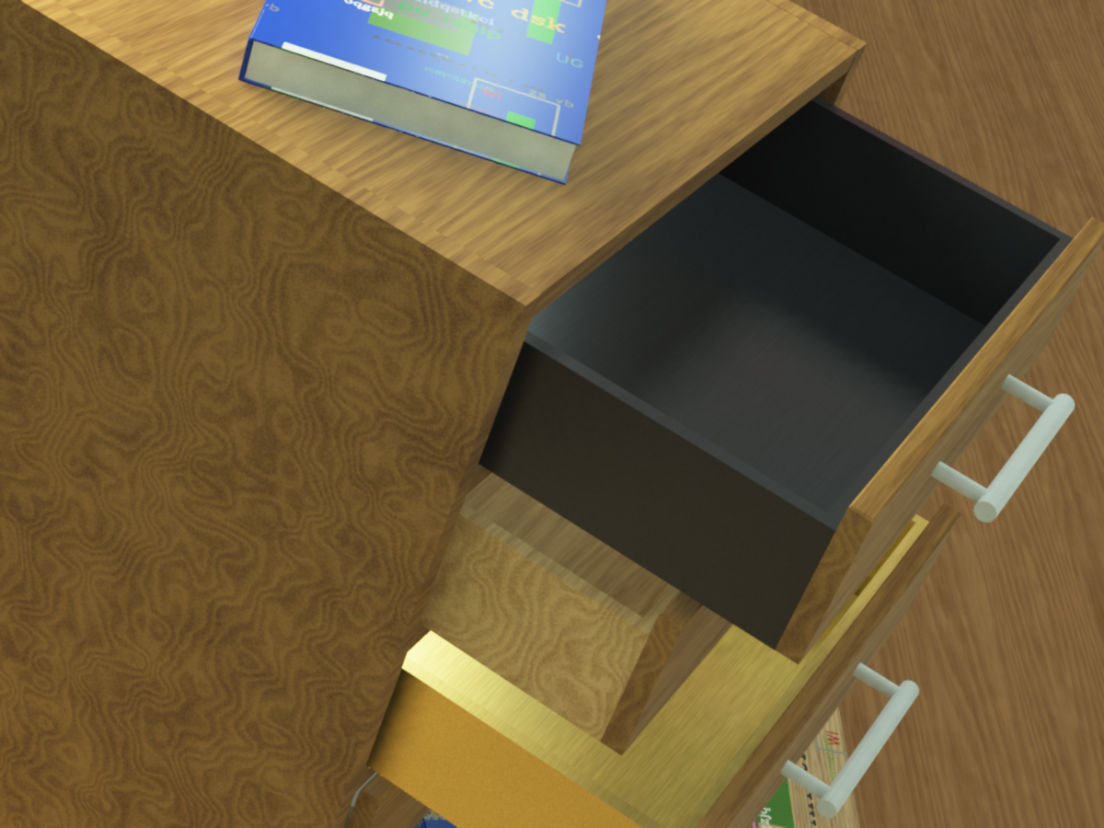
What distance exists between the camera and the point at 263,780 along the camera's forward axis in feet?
3.688

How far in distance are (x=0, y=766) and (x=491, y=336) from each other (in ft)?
1.543

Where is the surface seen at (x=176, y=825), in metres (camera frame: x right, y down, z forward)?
(-0.201, 0.220, 1.175)

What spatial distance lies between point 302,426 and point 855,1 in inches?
155.02

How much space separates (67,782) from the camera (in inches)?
47.44

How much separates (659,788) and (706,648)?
118mm

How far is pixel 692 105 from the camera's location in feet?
3.600

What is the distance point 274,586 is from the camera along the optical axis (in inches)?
41.73

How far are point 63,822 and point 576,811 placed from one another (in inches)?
12.98

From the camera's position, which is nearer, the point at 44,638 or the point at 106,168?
the point at 106,168

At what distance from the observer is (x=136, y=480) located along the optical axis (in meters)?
1.076

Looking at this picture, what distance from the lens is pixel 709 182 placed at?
49.16 inches

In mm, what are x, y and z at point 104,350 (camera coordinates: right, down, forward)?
(-213, -30, 1049)

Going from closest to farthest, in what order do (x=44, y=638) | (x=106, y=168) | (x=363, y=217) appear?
(x=363, y=217)
(x=106, y=168)
(x=44, y=638)

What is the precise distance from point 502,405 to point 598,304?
0.160 metres

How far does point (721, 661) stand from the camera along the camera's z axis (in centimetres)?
125.4

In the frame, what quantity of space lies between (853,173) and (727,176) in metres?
0.078

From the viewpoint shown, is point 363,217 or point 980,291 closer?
point 363,217

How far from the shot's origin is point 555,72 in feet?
3.388

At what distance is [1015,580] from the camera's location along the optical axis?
10.864 ft

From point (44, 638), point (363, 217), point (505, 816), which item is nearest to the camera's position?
point (363, 217)

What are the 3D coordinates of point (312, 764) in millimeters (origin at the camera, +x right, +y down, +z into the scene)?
(-120, 175, 1101)
